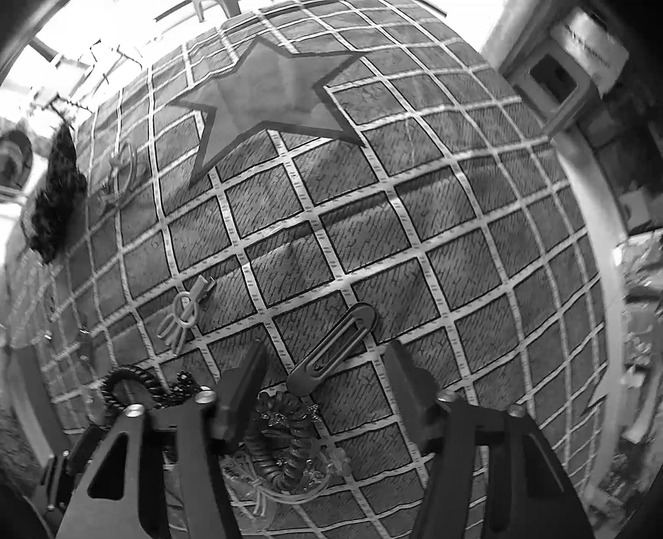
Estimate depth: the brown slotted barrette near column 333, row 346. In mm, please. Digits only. 124
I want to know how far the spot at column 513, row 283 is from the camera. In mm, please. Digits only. 120
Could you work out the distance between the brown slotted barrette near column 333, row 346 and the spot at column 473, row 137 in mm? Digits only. 157
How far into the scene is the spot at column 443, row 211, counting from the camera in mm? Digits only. 125
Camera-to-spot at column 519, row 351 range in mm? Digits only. 118
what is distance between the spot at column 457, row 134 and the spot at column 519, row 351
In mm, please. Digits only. 140
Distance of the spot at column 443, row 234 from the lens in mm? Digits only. 125
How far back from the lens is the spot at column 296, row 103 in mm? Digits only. 134
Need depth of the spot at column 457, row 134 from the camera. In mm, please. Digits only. 126
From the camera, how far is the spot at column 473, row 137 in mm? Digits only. 126
